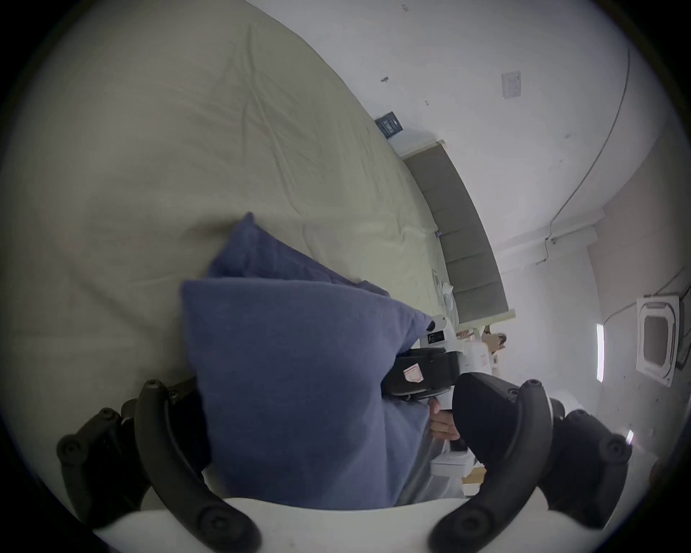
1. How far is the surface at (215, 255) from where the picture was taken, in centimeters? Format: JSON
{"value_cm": 11.4}
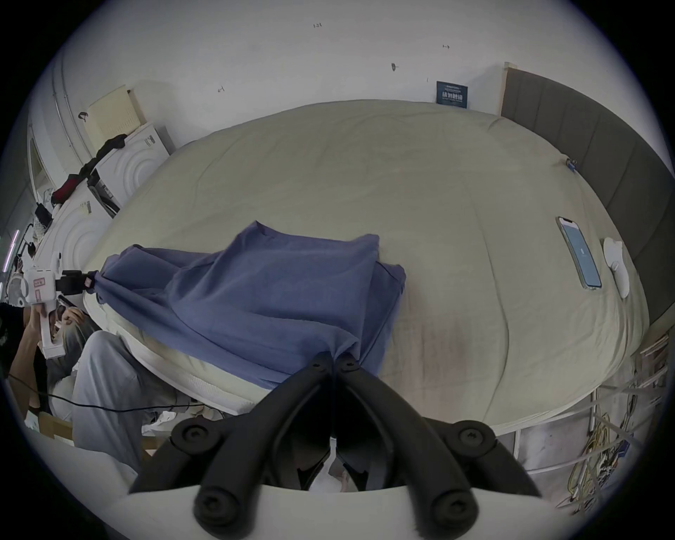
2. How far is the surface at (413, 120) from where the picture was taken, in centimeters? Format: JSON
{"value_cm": 45.4}
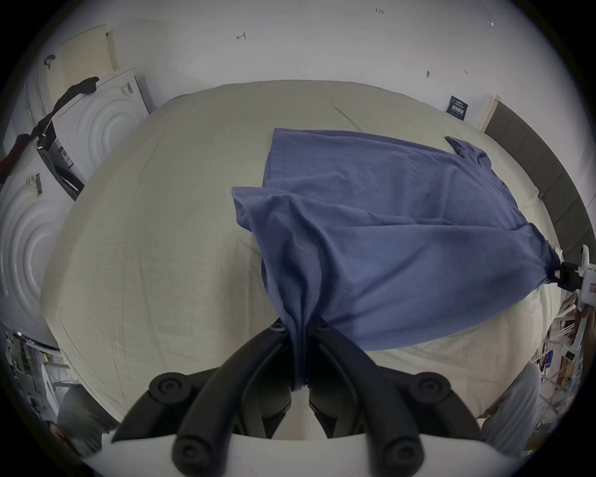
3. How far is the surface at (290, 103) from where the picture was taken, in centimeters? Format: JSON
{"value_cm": 36.2}
